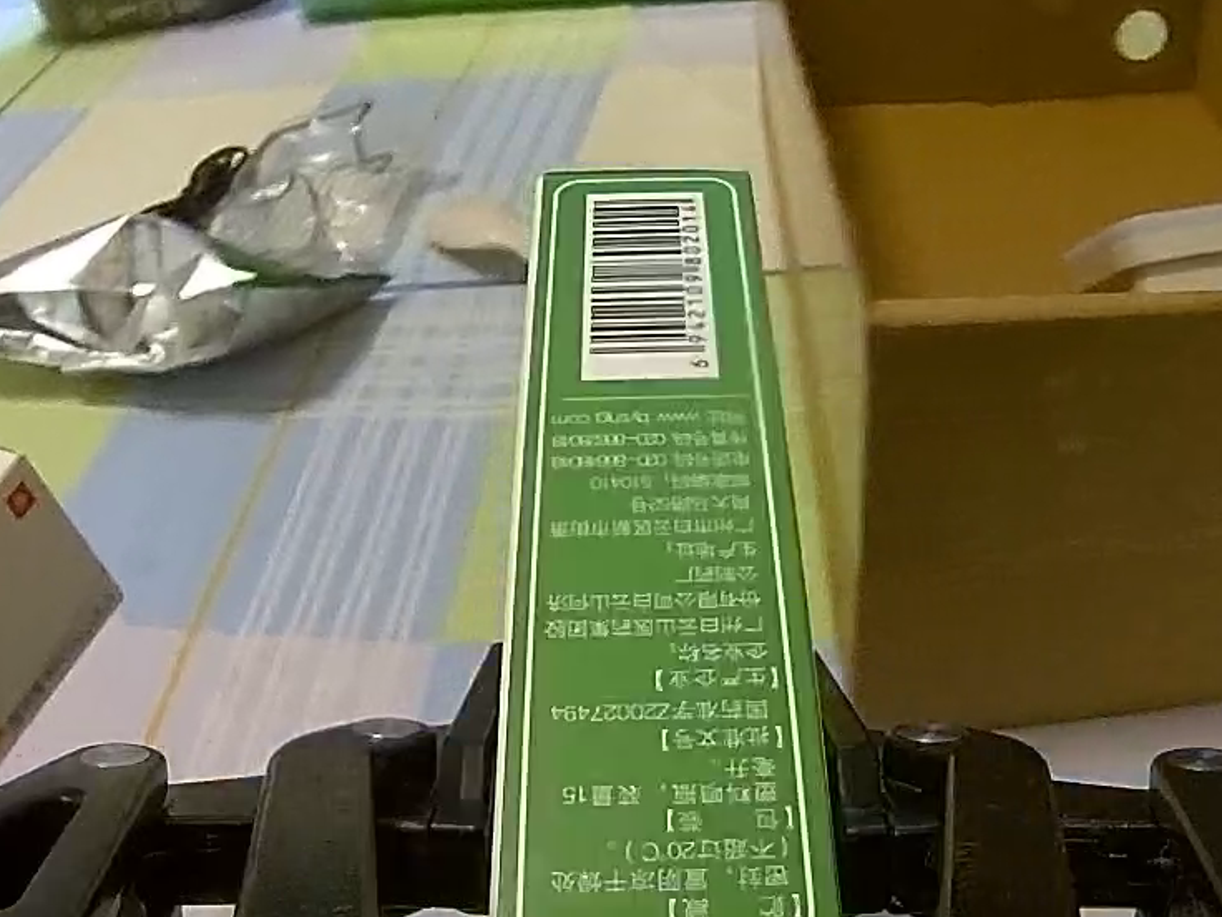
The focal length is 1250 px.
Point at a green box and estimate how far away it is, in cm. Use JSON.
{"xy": [659, 854], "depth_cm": 9.2}
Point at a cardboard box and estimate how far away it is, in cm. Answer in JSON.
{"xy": [1030, 37], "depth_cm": 52.0}
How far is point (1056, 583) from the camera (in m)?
0.260
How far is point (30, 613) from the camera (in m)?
0.193
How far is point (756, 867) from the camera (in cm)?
9.1
